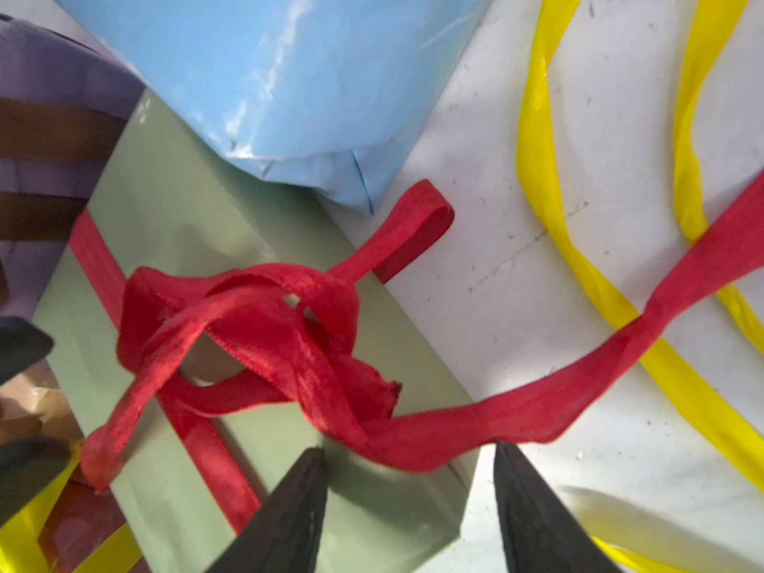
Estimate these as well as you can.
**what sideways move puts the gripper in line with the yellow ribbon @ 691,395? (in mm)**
right: 98

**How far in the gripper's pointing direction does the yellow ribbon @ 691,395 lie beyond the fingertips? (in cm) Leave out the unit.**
2.1

